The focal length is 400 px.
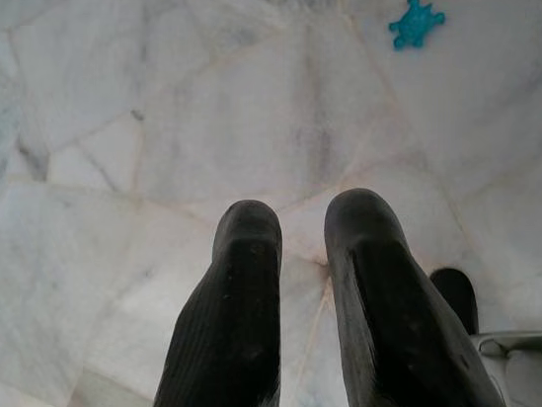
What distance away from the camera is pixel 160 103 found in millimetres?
734

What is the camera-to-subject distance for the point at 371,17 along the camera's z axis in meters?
0.656

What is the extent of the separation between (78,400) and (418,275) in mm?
818

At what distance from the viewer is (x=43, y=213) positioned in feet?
2.539

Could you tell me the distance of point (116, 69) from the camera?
0.775 m

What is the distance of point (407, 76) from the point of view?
2.079 ft

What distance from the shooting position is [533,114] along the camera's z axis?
0.591 metres

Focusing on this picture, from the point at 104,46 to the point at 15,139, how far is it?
266 mm

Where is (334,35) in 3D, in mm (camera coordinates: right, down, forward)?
(106, -284, 669)

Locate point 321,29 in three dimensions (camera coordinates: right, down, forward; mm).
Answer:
(85, -296, 675)

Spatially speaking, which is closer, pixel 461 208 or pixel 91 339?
pixel 461 208

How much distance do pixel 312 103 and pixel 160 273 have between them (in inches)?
15.30

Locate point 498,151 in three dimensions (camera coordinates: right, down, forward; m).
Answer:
(0.342, -0.078, 0.597)

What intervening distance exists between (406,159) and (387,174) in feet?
0.120

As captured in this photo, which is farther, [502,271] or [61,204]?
[61,204]

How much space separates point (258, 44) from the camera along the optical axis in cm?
69.8

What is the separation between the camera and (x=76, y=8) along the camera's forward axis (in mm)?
830

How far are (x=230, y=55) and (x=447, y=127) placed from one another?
0.387m

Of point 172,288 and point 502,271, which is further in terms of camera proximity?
point 172,288

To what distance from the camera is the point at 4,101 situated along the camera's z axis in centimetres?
84.5

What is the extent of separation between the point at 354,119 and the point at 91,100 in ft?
1.670
